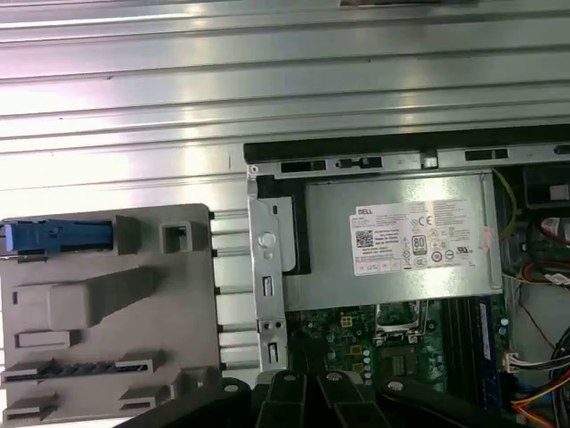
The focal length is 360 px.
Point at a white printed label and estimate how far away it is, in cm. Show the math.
Location: (412, 235)
Edge pixels: (352, 241), (471, 231)
Size in pixels = sqrt((471 - 352)^2 + (241 - 231)^2) = 119 px
Real size: about 7.6 cm
Distance = focal length * real size / size in pixels = 360 * 7.6 / 119 = 23.0 cm
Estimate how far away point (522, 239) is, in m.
0.348
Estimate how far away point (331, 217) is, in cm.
21.9
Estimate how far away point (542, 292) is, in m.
0.379
